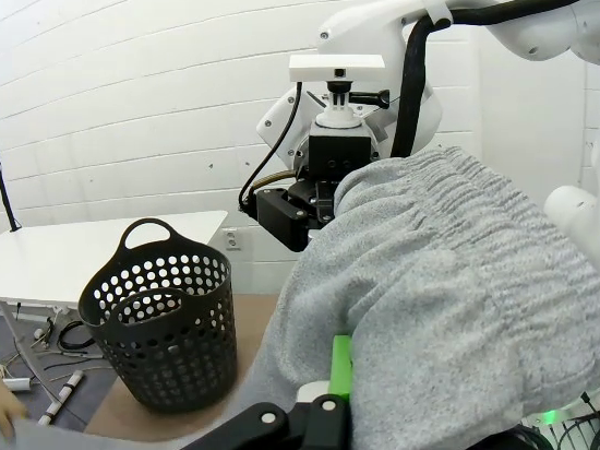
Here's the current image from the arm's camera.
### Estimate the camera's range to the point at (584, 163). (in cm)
162.6 cm

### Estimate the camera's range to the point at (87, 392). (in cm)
173.3 cm

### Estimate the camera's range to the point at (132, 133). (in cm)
180.0 cm

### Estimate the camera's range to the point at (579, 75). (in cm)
146.5 cm

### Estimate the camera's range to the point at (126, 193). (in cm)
190.7 cm

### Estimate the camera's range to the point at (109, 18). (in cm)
160.6 cm

